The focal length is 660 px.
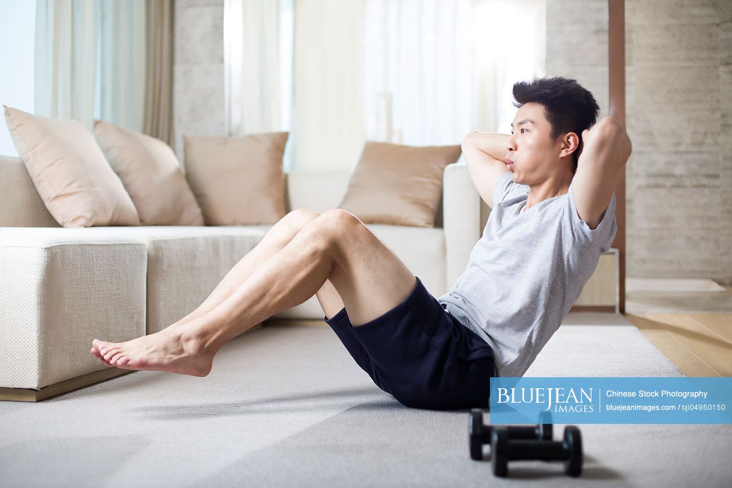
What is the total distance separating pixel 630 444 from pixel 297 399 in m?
0.78

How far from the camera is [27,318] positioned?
1594 millimetres

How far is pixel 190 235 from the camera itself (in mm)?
2367

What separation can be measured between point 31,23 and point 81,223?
4.27 feet

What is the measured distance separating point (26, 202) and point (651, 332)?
2.59 m

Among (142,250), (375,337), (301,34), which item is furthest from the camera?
(301,34)

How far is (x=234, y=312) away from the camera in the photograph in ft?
4.53

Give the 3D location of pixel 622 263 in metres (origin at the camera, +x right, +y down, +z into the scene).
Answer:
(1.35, 0.10, 3.46)

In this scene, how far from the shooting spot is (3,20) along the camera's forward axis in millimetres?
3031

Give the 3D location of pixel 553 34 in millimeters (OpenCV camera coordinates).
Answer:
(1484, -1664, 5219)

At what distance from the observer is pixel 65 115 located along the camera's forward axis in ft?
11.3

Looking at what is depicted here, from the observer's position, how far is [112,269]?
1.83m

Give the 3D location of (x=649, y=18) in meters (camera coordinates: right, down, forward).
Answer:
(2.32, -1.85, 5.39)

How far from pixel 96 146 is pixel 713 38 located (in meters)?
4.71

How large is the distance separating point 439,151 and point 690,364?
1.69 meters

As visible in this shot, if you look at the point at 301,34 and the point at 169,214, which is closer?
the point at 169,214

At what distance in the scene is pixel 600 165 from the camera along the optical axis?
1.24m

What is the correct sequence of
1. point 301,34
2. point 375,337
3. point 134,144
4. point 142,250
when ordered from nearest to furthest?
1. point 375,337
2. point 142,250
3. point 134,144
4. point 301,34

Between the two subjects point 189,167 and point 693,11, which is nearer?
point 189,167

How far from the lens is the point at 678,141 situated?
17.3 feet

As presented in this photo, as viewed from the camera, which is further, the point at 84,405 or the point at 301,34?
the point at 301,34

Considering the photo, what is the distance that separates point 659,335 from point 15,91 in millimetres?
3091

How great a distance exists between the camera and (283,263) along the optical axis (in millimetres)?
1383
